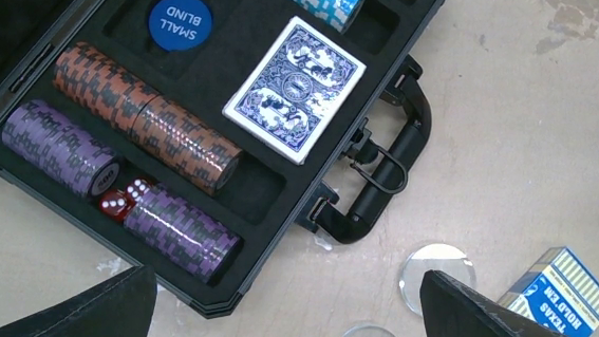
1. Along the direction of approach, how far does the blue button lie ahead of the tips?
10.1 inches
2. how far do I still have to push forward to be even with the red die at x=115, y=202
5.1 inches
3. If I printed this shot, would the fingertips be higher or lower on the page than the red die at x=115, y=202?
Lower
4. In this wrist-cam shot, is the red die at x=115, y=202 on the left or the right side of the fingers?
Left
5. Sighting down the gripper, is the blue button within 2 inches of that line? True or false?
False
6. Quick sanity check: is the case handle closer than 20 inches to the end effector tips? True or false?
True
